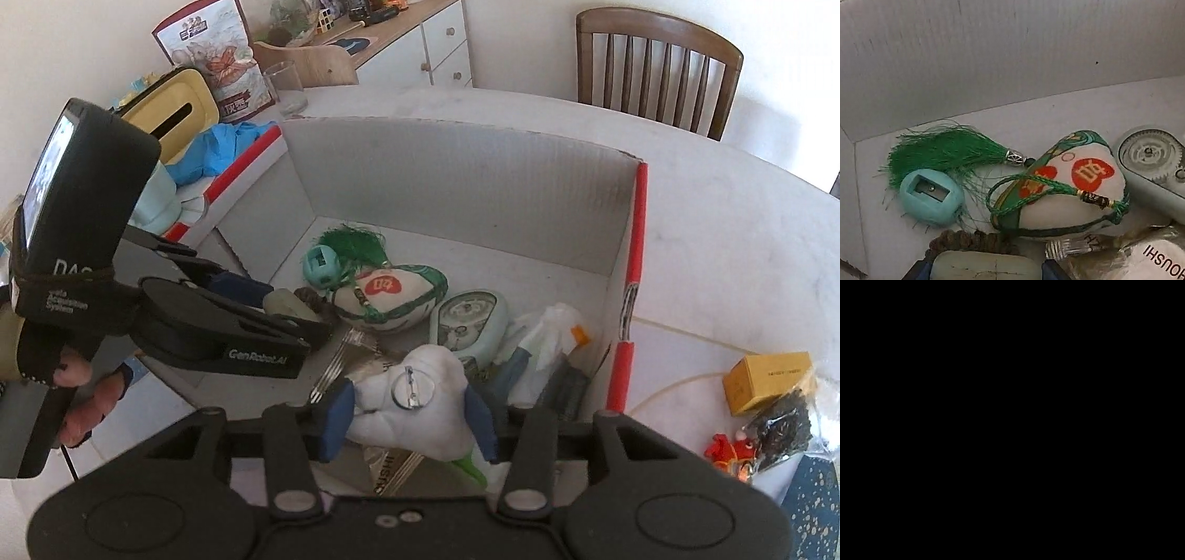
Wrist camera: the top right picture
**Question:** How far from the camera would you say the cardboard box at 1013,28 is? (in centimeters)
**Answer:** The cardboard box at 1013,28 sits about 19.9cm away.

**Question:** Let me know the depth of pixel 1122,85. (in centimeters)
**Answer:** It's roughly 26.2cm from the lens.

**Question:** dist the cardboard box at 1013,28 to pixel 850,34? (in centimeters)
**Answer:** Estimated: 9.2cm.

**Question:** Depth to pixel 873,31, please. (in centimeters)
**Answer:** It's 17.0cm away.

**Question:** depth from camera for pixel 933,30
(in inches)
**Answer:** I'd say 7.2in.

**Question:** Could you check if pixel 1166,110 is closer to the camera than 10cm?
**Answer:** no

